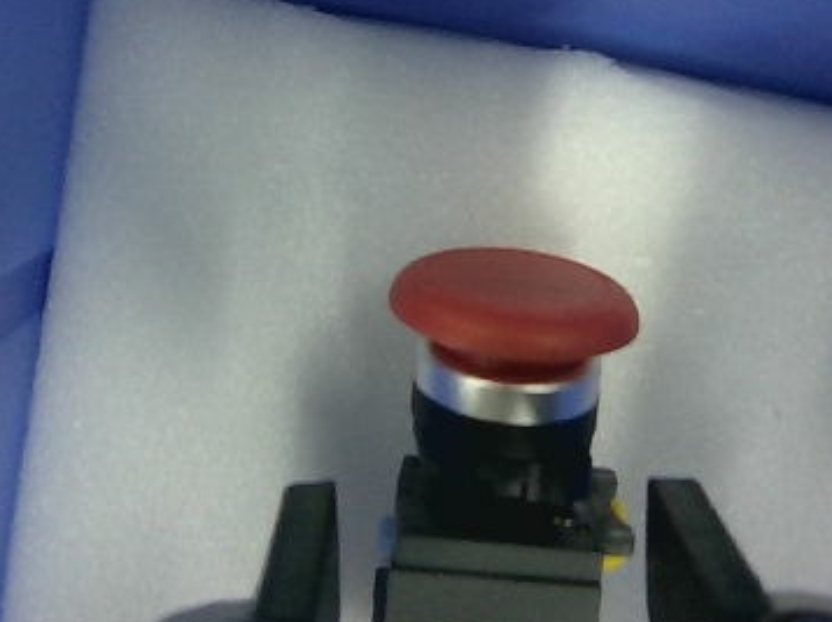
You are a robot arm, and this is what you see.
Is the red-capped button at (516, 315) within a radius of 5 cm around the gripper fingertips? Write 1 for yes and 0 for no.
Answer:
1
